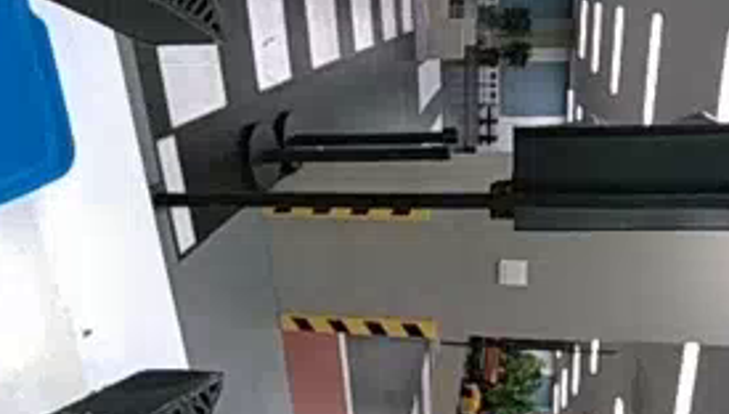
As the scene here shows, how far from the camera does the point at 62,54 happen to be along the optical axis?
0.577 meters

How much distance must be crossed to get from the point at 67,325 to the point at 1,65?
10.07 inches

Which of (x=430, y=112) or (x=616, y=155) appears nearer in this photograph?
(x=616, y=155)

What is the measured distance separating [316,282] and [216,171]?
0.768 metres

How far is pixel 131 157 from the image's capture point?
67.4 cm

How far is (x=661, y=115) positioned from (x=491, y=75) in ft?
22.707

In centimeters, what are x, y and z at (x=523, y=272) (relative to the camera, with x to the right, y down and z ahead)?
(72.4, 29.5, 254.1)

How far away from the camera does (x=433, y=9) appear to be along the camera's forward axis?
22.933ft

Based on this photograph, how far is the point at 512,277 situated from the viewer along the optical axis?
2.563 metres

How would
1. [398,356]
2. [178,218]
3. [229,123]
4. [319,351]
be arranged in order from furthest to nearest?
[398,356], [319,351], [229,123], [178,218]

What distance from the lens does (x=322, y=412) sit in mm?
3660

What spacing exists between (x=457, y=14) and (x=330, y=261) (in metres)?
7.166

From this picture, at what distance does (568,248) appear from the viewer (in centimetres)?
245.4

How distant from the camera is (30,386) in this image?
0.547 m

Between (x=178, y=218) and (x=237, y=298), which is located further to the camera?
(x=237, y=298)

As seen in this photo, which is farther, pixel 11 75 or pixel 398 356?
pixel 398 356

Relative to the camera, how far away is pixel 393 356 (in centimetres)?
553.6

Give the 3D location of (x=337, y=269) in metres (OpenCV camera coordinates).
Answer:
(-0.117, 0.297, 2.768)

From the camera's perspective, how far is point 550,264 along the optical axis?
2499 mm

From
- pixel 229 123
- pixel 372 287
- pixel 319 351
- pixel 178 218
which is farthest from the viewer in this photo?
pixel 319 351

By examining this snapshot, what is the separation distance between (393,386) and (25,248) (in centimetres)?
533.0

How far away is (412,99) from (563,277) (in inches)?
164.44

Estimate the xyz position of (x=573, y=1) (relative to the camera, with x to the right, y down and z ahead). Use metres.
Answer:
(4.313, -4.247, 11.367)
